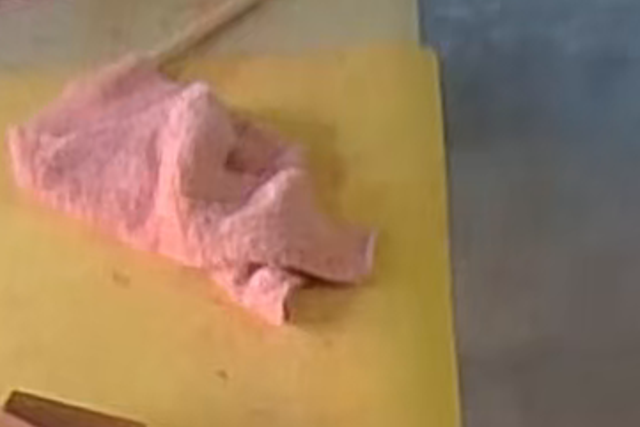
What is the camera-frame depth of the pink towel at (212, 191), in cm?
86.3
